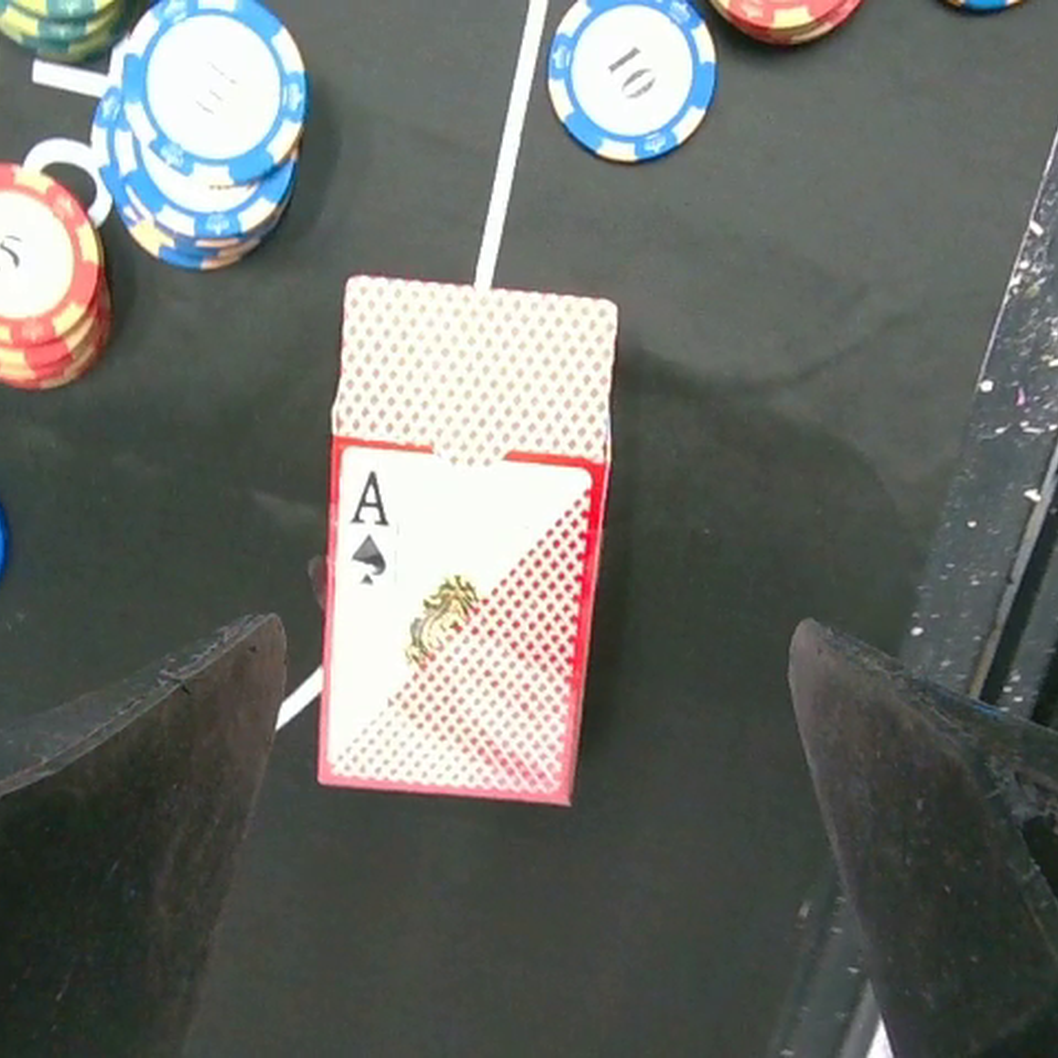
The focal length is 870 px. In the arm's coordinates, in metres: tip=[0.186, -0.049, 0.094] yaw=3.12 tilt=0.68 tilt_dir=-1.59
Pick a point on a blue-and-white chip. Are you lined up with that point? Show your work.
Blue-and-white chip: pixel (631, 60)
Going straight down, the gripper lands at: (538, 563)
Error right in the picture ~ 0.020 m
Error up in the picture ~ 0.118 m
Picture right, in the arm's axes = (cos(yaw), sin(yaw)) = (cos(3.12), sin(3.12)) = (-1.000, 0.022)
Picture up, in the arm's axes = (-sin(yaw), cos(yaw)) = (-0.022, -1.000)
Move = error right * picture right + error up * picture up = 0.020 * (-1.000, 0.022) + 0.118 * (-0.022, -1.000) = (-0.023, -0.118) m
Target = tip + move = (0.186, -0.049) + (-0.023, -0.118) = (0.163, -0.167) m
Length of the move = sqrt((-0.023)**2 + (-0.118)**2) = 0.120 m
Lined up (within 0.02 m)? 0.120 >= 0.02, so no
